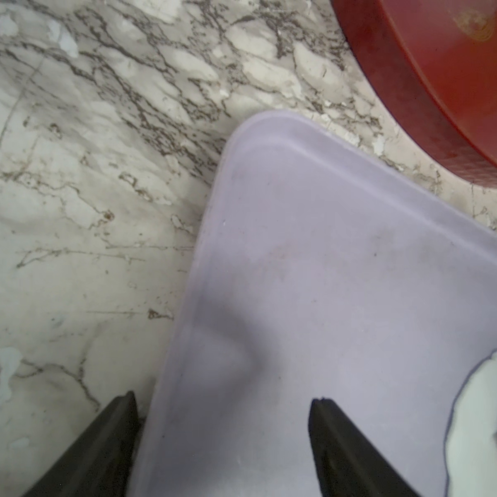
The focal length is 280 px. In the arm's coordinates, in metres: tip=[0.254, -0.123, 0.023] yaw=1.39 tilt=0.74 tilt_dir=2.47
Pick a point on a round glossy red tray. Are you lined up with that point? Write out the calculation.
Round glossy red tray: pixel (487, 75)
Where the gripper would land if it went straight down: (209, 400)
Gap right in the picture ~ 0.217 m
Gap up in the picture ~ 0.191 m
Picture right, in the arm's axes = (cos(yaw), sin(yaw)) = (cos(1.39), sin(1.39)) = (0.180, 0.984)
Picture up, in the arm's axes = (-sin(yaw), cos(yaw)) = (-0.984, 0.180)
Move = gap right * picture right + gap up * picture up = 0.217 * (0.180, 0.984) + 0.191 * (-0.984, 0.180) = (-0.149, 0.248) m
Target = tip + move = (0.254, -0.123) + (-0.149, 0.248) = (0.105, 0.125) m
Length of the move = sqrt((-0.149)**2 + 0.248**2) = 0.289 m
Lined up (within 0.02 m)? 0.289 >= 0.02, so no
